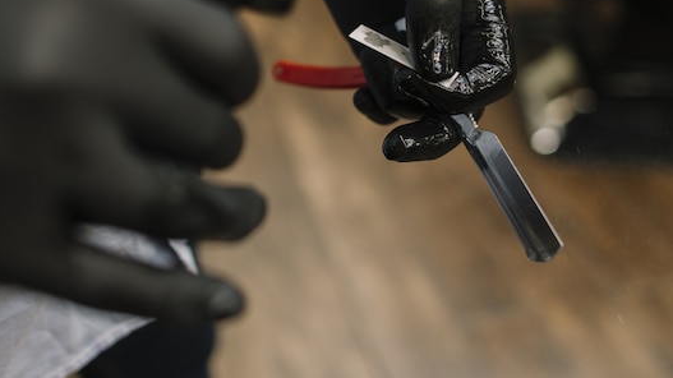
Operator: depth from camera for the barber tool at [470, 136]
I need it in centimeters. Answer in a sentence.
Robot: Measured from the camera, the barber tool at [470, 136] is 51.6 cm away.
